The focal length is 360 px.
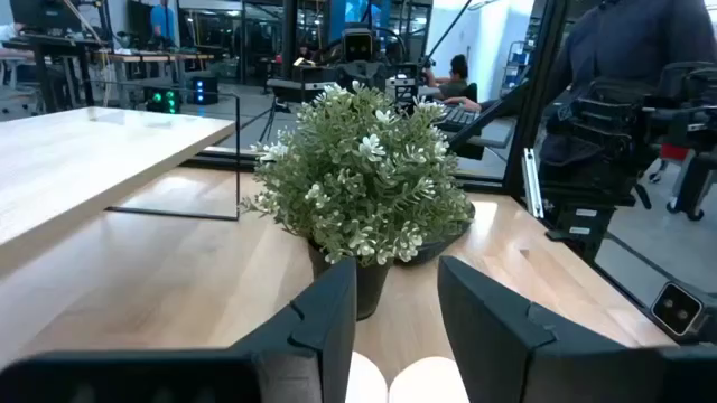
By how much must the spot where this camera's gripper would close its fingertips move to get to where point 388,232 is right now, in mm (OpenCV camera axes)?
(10, 1, 165)

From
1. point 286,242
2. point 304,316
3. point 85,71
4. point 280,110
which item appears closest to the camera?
point 304,316

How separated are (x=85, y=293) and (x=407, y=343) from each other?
1.072ft

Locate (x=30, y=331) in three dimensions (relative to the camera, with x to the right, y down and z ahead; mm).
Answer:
(-287, 110, 312)

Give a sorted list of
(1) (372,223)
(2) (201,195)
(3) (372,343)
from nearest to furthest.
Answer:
(1) (372,223), (3) (372,343), (2) (201,195)

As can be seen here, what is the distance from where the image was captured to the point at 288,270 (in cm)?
43.5

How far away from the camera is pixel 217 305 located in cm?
36.8

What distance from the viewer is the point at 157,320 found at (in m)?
0.339

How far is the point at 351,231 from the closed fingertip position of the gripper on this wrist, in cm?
15.8

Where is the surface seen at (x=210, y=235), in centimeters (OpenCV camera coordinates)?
(-20.7, 4.2, 49.6)

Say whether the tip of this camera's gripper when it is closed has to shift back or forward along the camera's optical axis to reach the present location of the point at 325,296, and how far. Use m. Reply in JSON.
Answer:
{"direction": "back", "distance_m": 0.032}

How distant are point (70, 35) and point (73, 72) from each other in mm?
358

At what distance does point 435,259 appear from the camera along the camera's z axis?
1.623 ft

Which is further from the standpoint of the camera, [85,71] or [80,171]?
[85,71]

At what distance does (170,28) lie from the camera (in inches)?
157.53

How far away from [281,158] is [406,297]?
0.218 meters

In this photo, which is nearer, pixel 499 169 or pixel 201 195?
pixel 201 195

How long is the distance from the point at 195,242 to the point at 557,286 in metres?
0.473

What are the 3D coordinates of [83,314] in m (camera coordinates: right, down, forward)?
(-0.261, 0.102, 0.337)

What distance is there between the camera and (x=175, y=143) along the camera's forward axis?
0.378 meters

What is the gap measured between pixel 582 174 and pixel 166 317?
0.747 m

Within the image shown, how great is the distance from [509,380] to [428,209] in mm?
228

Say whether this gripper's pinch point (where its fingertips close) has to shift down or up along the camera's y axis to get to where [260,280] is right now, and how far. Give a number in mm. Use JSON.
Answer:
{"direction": "down", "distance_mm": 67}

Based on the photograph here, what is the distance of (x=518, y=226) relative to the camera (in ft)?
2.054

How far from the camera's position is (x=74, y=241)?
17.66 inches

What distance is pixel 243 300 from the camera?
1.242 feet
